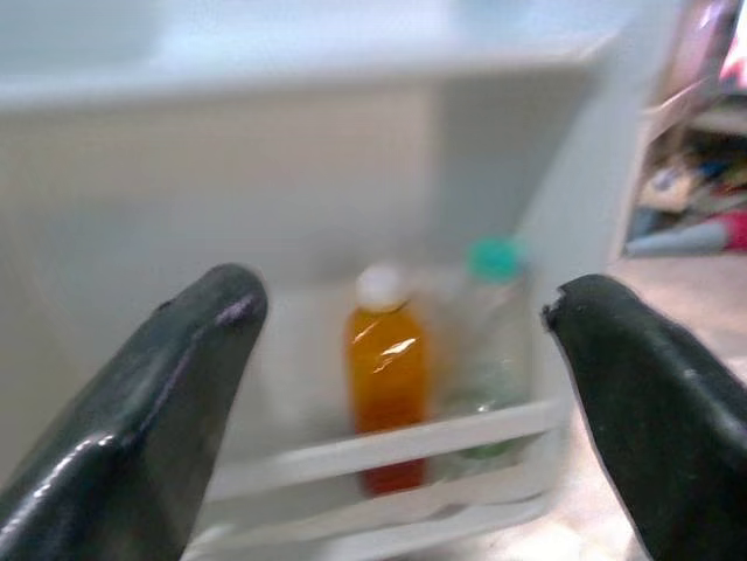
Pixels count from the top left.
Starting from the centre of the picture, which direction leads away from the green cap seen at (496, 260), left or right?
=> Left
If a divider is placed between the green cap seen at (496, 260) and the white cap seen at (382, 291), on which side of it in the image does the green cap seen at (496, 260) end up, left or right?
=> Right
